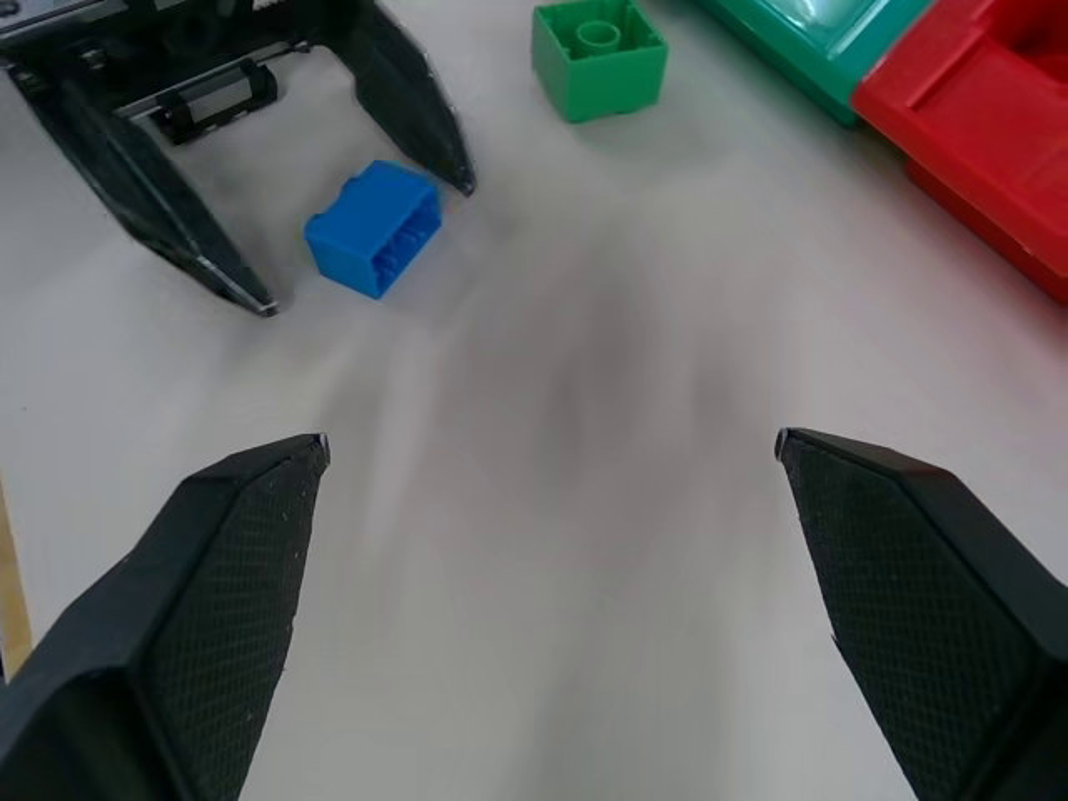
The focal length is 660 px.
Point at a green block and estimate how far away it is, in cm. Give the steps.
Position in the image: (598, 54)
Opposite edges: (535, 68), (667, 47)
Size in pixels = √((667 − 535)² + (68 − 47)²) = 134 px
Actual size ≈ 4.1 cm
Distance = focal length × actual size / size in pixels = 660 × 4.1 / 134 = 20.2 cm
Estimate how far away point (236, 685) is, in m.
0.07
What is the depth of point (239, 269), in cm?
15.3
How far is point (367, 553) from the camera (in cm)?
13.7
